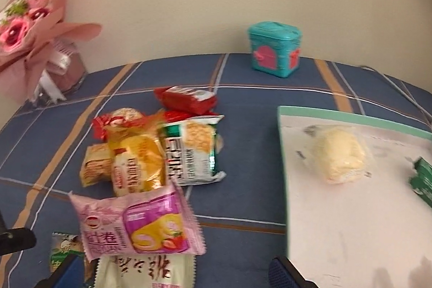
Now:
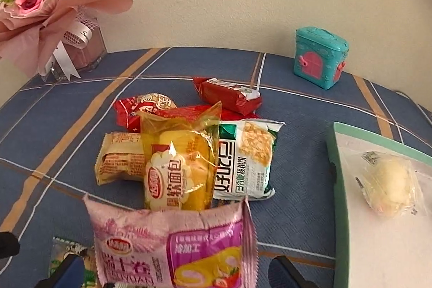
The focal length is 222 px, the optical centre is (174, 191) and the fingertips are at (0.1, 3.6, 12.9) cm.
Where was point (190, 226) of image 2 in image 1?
[138, 202]
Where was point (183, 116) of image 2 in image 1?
[142, 124]
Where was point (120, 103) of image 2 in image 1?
[96, 120]
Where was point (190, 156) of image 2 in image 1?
[142, 154]
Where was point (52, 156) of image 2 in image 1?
[48, 170]
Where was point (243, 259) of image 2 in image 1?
[185, 225]
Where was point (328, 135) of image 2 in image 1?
[276, 118]
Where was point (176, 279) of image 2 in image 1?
[134, 243]
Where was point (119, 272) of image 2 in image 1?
[97, 245]
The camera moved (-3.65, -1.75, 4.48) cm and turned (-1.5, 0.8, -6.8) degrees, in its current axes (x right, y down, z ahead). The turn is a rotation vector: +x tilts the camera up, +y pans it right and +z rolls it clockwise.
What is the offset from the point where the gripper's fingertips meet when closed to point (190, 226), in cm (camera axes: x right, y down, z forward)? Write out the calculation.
Same point in image 1: (138, 202)
Lens distortion: small
Corrected for the turn = (138, 202) rotated by (1.5, -0.8, 6.8) degrees = (134, 192)
Disparity in x = 134 - 190 = -56 px
Pixels from centre = 134 - 174 = -40 px
Depth = (focal length · move right - pixels from centre · move ahead) / disparity = (222 · (-3.65) - (-40) · 4.48) / (-56) = (-810.3 - (-179.2)) / (-56) = -631.1 / (-56) = 11.3 cm
Right of the camera = (x - centre x) · depth / focal length = (190 - 174) · 11.3 / 222 = 0.8 cm
Down from the camera = (y - centre y) · depth / focal length = (226 - 191) · 11.3 / 222 = 1.8 cm
From the fingertips = (right, down, depth) - fingertips = (0.8, 1.8, 11.3) - (0.1, 3.6, 12.9) = (0.7, -1.8, -1.6) cm
Would closing now pinch that exact spot? no
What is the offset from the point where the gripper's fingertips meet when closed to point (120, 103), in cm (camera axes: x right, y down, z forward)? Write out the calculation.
Same point in image 1: (96, 120)
Lens distortion: too large to triangulate
Depth ≈ 23.8 cm
Right of the camera ≈ -6.3 cm
Down from the camera ≈ -10.1 cm
From the fingertips = (right, down, depth) - fingertips = (-6.3, -10.1, 23.8) - (0.1, 3.6, 12.9) = (-6.4, -13.7, 10.9) cm
Would closing now pinch that exact spot? no
